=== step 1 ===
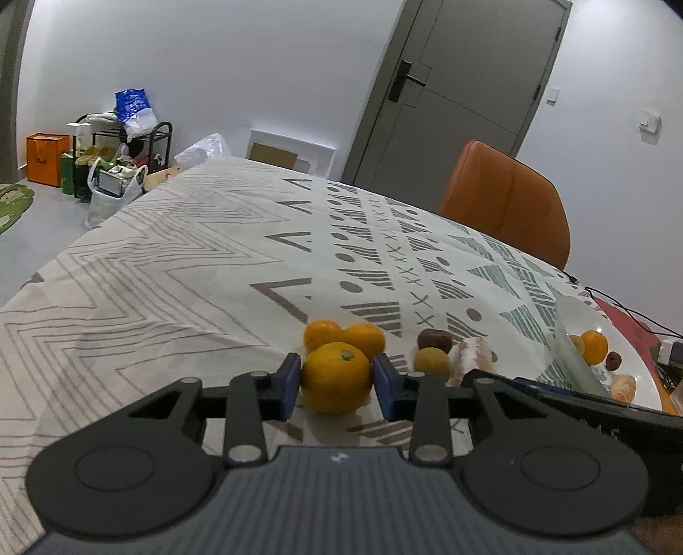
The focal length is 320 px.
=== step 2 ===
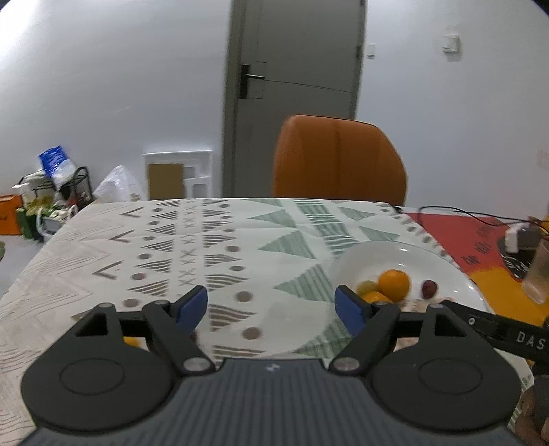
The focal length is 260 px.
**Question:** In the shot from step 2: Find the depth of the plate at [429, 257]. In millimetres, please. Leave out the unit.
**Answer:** 311

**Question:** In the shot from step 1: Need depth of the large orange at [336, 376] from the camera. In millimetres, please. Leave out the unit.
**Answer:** 131

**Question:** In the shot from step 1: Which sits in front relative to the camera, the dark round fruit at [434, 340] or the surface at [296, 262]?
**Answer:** dark round fruit at [434, 340]

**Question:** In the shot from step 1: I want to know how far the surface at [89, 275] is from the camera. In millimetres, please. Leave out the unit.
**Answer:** 171

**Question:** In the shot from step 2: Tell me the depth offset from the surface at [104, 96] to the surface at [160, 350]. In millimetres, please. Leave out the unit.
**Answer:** -1159

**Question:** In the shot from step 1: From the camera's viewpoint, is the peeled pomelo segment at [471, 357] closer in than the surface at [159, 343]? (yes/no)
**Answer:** no

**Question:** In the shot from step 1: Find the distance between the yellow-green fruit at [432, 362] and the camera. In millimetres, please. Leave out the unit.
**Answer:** 192

